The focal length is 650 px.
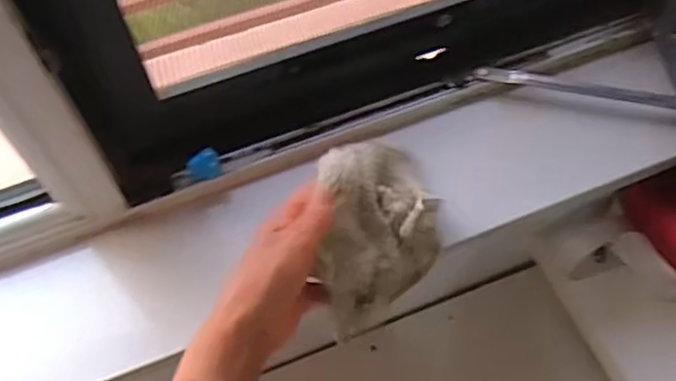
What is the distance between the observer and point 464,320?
73.2cm

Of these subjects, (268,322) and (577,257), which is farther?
(577,257)

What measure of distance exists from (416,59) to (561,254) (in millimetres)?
250

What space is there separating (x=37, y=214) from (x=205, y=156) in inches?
5.78

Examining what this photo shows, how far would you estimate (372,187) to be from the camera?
533 mm

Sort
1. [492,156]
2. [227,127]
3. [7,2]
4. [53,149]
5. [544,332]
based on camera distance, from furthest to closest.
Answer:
[492,156] → [544,332] → [227,127] → [53,149] → [7,2]

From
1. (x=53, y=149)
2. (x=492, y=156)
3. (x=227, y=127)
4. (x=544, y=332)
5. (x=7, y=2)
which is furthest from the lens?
(x=492, y=156)

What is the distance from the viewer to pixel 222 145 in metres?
0.610

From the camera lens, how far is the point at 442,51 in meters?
0.649

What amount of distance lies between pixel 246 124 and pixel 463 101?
0.211m

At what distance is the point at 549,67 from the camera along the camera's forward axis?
65.3 centimetres

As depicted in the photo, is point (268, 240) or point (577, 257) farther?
point (577, 257)

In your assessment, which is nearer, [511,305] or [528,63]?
[528,63]

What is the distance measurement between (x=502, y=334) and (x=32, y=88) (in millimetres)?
518

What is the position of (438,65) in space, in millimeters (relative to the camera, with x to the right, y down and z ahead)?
(101, -125, 655)

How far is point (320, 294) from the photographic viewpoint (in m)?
0.498

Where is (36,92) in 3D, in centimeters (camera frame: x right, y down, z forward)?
(-19.9, -6.4, 43.1)

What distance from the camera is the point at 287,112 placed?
0.619 metres

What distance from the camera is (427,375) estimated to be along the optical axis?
2.204ft

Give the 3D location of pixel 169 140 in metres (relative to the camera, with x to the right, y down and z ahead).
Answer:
(-0.151, -0.045, 0.584)

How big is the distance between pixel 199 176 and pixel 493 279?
372mm

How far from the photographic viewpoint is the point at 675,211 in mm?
608

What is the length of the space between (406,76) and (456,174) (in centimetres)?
29.1
